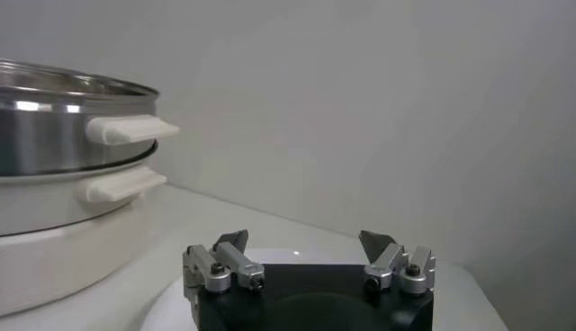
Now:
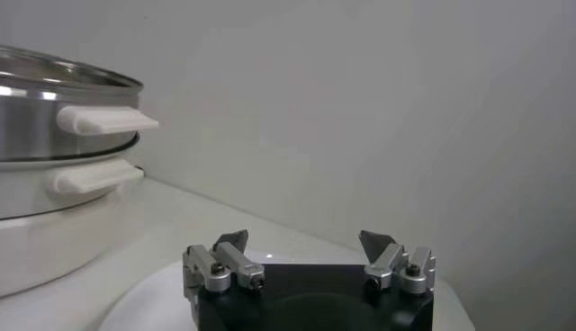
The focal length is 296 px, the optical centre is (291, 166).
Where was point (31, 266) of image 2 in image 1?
[67, 274]
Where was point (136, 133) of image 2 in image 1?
[155, 141]
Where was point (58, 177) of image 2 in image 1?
[89, 187]
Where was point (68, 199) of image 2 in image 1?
[98, 207]
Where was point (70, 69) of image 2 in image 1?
[87, 82]
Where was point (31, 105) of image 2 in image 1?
[60, 119]
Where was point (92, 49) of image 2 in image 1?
[101, 60]
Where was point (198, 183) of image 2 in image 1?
[213, 186]
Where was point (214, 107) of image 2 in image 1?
[225, 110]
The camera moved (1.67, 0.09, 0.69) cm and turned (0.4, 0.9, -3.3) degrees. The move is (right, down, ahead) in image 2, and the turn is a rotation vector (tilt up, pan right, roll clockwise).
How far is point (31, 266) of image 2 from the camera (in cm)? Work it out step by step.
Same point in image 1: (67, 274)
Lens distortion: small
Corrected for the turn = (67, 274) rotated by (-0.4, -0.9, 3.3) degrees = (53, 264)
Disparity in x = 53 - 31 = 22 px
Pixels from centre = 53 - 291 = -238 px
Depth = (focal length · move right - pixels from centre · move ahead) / disparity = (296 · 1.67 - (-238) · 0.69) / 22 = (494.32 - (-164.22)) / 22 = 658.54 / 22 = 29.9 cm
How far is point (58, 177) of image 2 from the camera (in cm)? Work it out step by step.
Same point in image 1: (89, 187)
Lens distortion: small
Corrected for the turn = (89, 187) rotated by (-0.4, -0.9, 3.3) degrees = (81, 177)
Disparity in x = 81 - 58 = 23 px
Pixels from centre = 81 - 291 = -210 px
Depth = (focal length · move right - pixels from centre · move ahead) / disparity = (296 · 1.67 - (-210) · 0.69) / 23 = (494.32 - (-144.9)) / 23 = 639.22 / 23 = 27.8 cm
